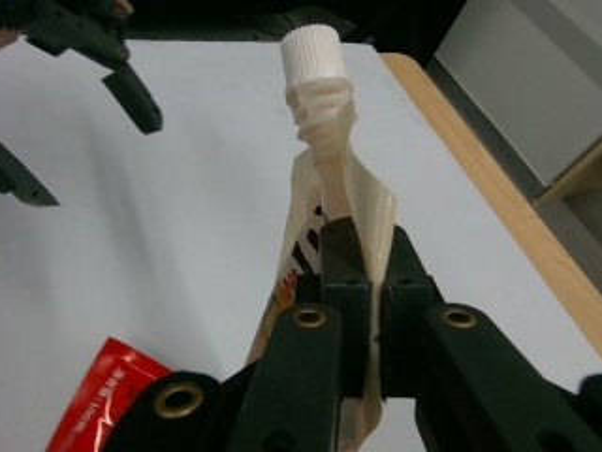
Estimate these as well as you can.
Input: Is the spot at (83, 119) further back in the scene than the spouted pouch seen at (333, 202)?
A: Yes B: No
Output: A
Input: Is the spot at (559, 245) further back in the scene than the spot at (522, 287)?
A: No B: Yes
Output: B
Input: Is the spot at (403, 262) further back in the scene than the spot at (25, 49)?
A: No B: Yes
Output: A
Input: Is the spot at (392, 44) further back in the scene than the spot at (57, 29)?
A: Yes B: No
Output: A
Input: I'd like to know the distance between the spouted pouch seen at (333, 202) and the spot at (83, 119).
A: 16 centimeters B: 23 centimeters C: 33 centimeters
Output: C
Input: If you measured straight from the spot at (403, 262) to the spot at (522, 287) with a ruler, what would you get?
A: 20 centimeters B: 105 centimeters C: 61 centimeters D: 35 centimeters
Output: D
